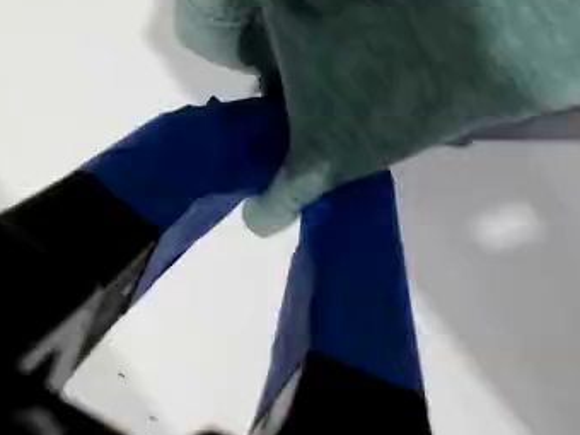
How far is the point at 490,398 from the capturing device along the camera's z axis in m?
0.155

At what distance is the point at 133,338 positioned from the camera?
20.9 cm

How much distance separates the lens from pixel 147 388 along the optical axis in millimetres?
222

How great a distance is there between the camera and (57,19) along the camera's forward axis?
153 millimetres

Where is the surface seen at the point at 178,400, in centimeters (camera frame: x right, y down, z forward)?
(-2.8, 4.6, 21.7)

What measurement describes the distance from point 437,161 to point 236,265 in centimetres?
5.8

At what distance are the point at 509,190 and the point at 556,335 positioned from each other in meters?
0.029

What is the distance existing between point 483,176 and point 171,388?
0.391 ft

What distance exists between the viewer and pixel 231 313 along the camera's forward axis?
18.2 centimetres

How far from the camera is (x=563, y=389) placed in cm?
14.4

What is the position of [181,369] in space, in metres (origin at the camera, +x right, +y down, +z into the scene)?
(-0.026, 0.037, 0.207)

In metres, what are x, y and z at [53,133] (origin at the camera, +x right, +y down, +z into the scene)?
(-0.049, -0.018, 0.176)

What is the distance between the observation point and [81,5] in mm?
147

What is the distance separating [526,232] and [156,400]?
0.421 ft

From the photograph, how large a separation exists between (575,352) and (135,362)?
118 mm

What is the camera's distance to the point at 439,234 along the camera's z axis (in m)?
0.136

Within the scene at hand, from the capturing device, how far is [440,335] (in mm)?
151
